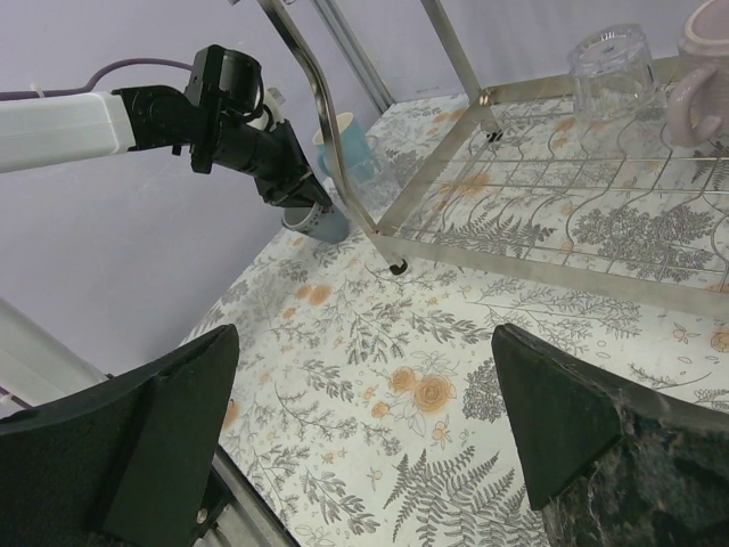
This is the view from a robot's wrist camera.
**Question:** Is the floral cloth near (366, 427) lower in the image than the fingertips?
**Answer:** yes

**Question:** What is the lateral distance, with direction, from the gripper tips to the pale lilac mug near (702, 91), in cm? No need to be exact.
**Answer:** right: 27

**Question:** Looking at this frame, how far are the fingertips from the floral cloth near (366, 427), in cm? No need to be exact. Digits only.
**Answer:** 32

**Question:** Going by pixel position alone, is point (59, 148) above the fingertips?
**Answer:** yes

